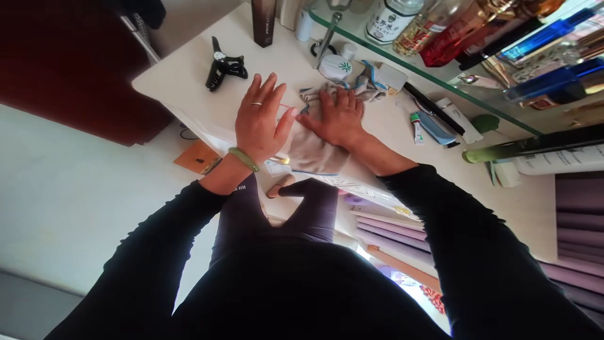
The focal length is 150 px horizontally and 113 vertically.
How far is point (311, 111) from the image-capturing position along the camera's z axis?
298 millimetres

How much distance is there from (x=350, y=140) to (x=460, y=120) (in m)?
0.37

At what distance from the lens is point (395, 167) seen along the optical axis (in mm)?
242

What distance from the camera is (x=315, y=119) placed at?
0.953 feet

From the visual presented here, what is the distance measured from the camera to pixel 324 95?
301mm

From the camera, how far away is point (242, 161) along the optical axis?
21.4 centimetres

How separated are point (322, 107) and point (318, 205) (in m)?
0.42

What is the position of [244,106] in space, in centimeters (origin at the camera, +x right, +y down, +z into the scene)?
(-8.7, -12.6, 21.6)

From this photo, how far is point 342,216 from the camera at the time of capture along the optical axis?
111.2cm

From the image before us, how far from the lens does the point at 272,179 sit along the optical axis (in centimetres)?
95.2

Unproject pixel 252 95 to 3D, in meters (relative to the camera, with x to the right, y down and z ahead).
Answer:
(-0.074, -0.145, 0.212)

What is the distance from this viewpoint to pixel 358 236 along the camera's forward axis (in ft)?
3.40

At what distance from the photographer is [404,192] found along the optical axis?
0.837ft

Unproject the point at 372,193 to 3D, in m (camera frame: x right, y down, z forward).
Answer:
(0.187, 0.085, 0.408)
